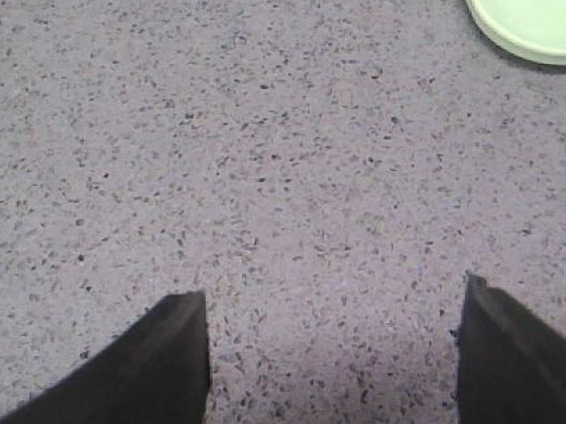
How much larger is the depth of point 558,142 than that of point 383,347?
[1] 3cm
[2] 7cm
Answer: 1
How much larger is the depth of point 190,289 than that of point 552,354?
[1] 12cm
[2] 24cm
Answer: 1
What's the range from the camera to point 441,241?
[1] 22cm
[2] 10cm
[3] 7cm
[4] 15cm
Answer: 1
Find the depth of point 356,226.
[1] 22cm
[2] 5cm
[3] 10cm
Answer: 1
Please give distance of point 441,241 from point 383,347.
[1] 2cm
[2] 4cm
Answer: 2
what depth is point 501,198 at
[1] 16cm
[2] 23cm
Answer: 2
